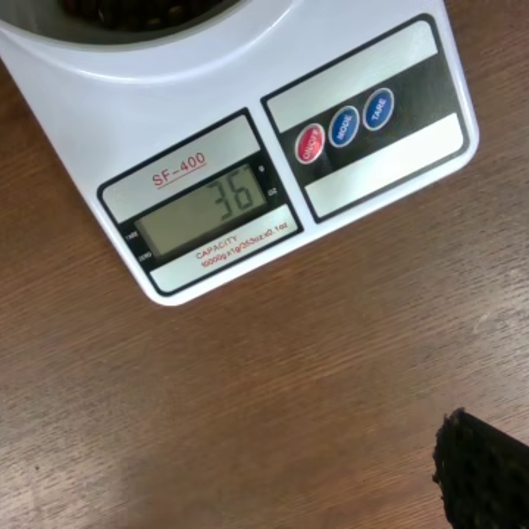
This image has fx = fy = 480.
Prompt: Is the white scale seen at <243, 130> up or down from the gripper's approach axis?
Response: up

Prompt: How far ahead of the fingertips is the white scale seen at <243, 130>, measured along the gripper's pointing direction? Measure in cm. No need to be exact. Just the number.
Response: 12

